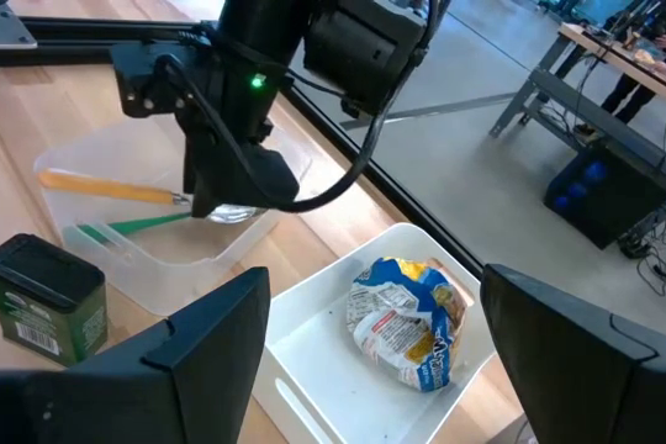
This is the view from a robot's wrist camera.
**How far away from the viewer does the white bin at x=324, y=369 sit, in centimetres? Use a full sentence.**
From the lens, the white bin at x=324, y=369 is about 33.7 cm away.

**what is distance of the small green tin at x=42, y=296 to the camera
(Unit: centimetres) Use a full sentence.**
From where the picture was taken, the small green tin at x=42, y=296 is about 21.8 cm away.

**how far left-right is the white bin at x=324, y=369 relative to the hand
(Unit: centimetres) Use a full sentence.**
The sideways correction needed to align the end effector with the white bin at x=324, y=369 is 3.0 cm to the left.

**Is the small green tin at x=42, y=296 on the left or right of the gripper as seen in the photo? Use a full sentence.**
Relative to the gripper, the small green tin at x=42, y=296 is on the left.

